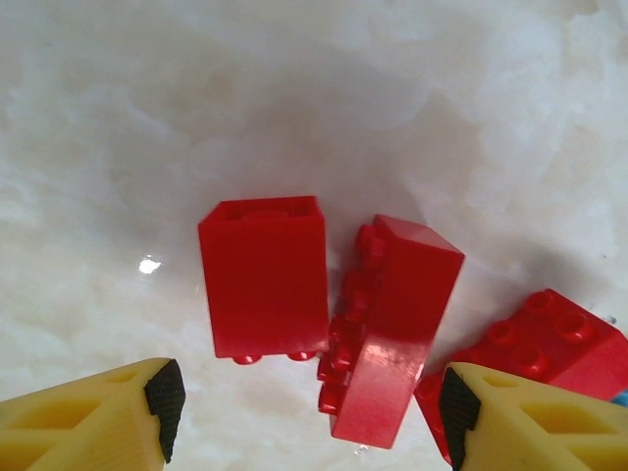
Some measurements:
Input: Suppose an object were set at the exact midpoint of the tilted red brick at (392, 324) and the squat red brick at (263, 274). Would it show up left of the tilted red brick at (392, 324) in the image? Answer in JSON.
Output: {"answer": "yes"}
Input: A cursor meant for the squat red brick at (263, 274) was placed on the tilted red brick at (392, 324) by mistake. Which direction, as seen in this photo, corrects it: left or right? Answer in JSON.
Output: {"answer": "left"}
